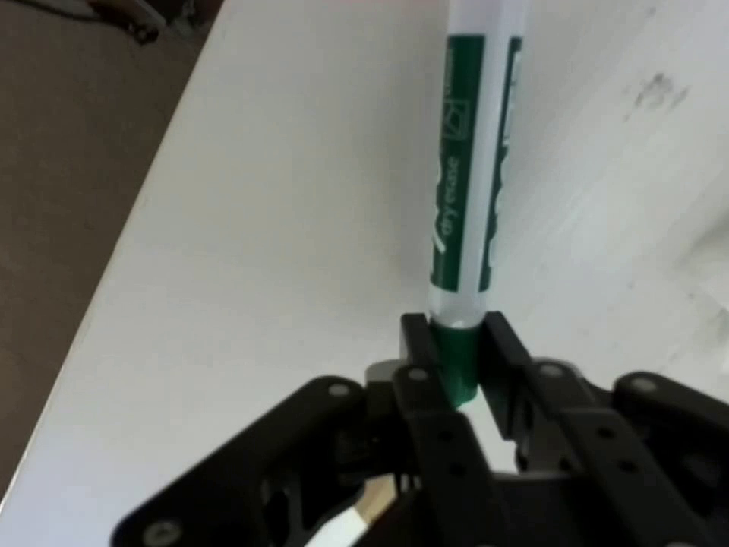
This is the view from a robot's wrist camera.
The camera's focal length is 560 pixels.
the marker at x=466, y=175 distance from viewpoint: 13.6 centimeters
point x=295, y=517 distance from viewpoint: 10.5 centimeters
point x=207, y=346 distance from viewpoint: 20.0 centimeters
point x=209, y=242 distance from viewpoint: 18.1 centimeters
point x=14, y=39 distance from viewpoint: 112.6 centimeters
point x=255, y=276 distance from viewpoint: 18.7 centimeters
